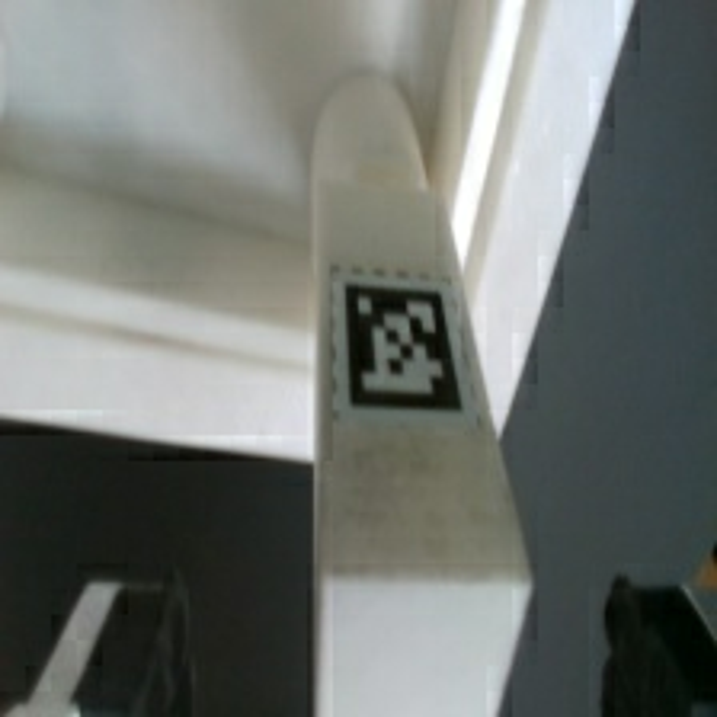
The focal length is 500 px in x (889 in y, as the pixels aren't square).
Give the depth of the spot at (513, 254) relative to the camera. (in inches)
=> Around 5.5 in
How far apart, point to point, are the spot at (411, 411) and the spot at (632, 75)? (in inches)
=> Around 4.5 in
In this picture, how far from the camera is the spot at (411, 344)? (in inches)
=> Around 3.8 in
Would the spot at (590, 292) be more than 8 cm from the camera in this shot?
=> Yes
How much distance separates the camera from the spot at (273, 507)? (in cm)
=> Around 21.3 cm
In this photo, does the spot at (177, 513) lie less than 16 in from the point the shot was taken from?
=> Yes
